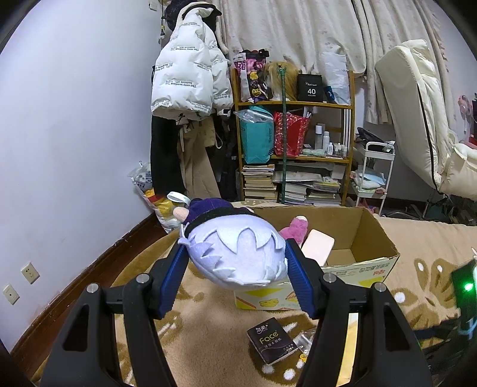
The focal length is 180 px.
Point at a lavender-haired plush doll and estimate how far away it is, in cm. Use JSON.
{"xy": [234, 247], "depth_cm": 9.2}
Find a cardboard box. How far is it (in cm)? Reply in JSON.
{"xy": [363, 255], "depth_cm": 28.2}
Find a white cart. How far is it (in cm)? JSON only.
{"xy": [388, 148], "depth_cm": 70.2}
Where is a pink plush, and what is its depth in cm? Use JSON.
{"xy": [297, 230], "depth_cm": 27.8}
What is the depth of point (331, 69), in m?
0.767
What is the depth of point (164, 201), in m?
1.072
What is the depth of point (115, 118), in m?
0.837
